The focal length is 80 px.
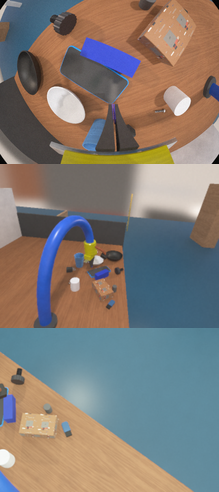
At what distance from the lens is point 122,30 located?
0.134 metres

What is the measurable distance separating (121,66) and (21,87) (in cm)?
46.5

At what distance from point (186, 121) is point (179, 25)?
1.220ft

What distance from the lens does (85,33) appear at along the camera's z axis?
0.141 meters

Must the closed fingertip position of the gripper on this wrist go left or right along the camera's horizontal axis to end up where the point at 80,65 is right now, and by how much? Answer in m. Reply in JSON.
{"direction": "left", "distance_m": 0.066}

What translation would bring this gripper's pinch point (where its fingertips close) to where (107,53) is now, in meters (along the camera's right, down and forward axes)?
(-0.008, -0.081, -0.010)

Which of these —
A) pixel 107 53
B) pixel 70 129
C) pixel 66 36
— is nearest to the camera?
pixel 107 53

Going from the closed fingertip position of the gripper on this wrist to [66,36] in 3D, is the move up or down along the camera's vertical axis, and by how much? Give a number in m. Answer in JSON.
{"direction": "up", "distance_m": 0.141}

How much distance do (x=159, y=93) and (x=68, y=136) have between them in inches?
17.01

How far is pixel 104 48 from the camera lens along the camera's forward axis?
0.113 meters

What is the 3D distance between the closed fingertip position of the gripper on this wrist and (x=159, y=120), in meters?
0.198

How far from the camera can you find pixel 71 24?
12.0 cm

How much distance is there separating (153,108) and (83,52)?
0.214 metres

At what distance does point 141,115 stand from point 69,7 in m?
1.136

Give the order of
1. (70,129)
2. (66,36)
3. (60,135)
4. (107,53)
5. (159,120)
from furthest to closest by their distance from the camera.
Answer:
(60,135), (70,129), (159,120), (66,36), (107,53)

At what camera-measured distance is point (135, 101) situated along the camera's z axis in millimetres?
188

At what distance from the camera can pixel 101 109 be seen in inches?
8.14

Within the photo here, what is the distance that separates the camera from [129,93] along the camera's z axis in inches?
7.16

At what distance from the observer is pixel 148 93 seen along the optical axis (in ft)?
0.583

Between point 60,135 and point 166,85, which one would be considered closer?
point 166,85

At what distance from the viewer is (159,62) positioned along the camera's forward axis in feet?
0.486

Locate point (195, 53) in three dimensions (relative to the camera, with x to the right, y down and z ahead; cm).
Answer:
(23.5, -7.7, 12.1)

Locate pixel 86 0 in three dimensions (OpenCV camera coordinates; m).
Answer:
(-0.051, -0.181, 0.109)

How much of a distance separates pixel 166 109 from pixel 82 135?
0.324 metres

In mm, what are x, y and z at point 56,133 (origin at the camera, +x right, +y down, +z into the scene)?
(-292, 280, 317)

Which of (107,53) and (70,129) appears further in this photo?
(70,129)
